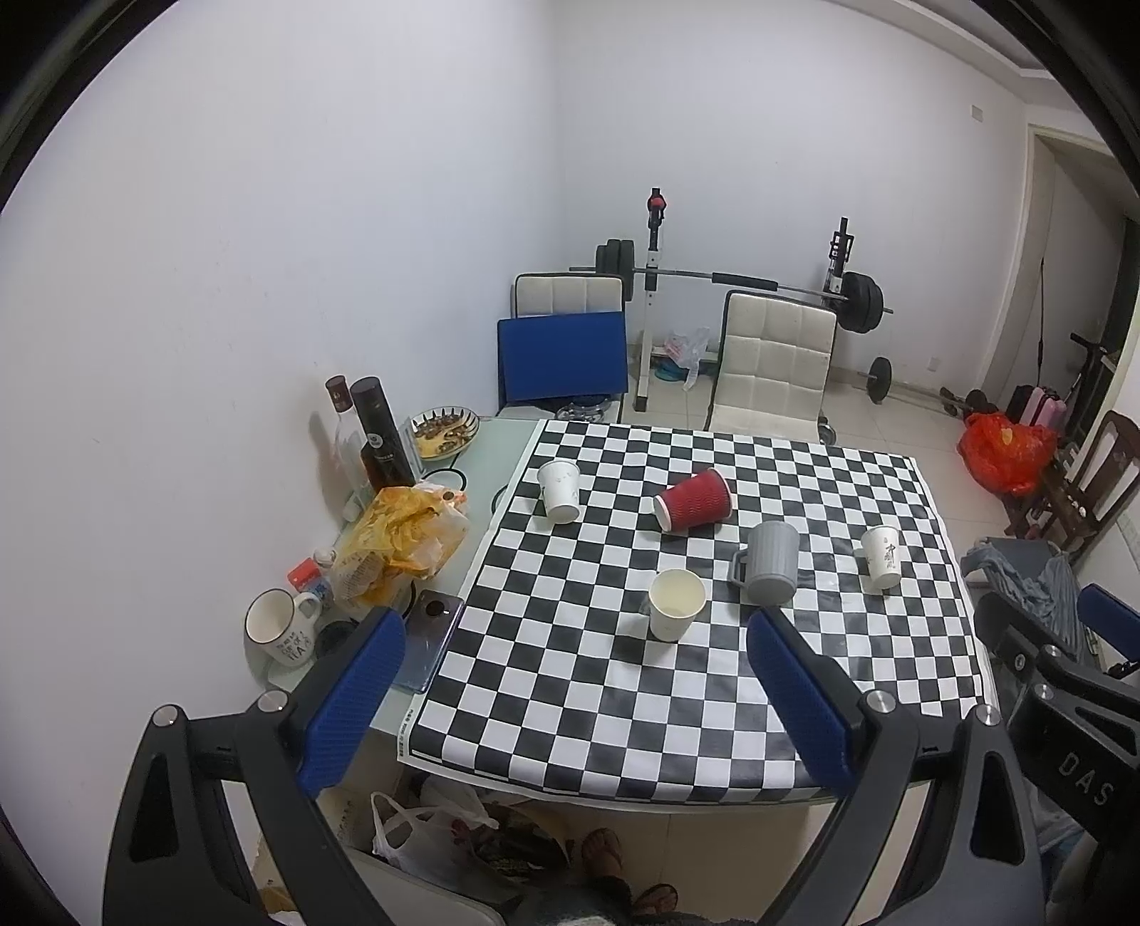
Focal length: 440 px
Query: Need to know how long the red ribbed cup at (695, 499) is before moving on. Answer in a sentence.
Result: Lengthwise, the red ribbed cup at (695, 499) comes in at around 5.2 in.
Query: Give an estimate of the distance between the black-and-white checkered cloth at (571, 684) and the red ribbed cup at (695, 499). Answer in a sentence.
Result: Measured point to point, the black-and-white checkered cloth at (571, 684) and the red ribbed cup at (695, 499) are 14.0 in apart.
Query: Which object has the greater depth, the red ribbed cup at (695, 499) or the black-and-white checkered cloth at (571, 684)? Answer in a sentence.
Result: Between the black-and-white checkered cloth at (571, 684) and the red ribbed cup at (695, 499), the one that lies farther from the camera is the red ribbed cup.
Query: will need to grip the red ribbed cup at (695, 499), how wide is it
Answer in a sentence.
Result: To grasp the red ribbed cup at (695, 499), the gripper must open about 3.3 in.
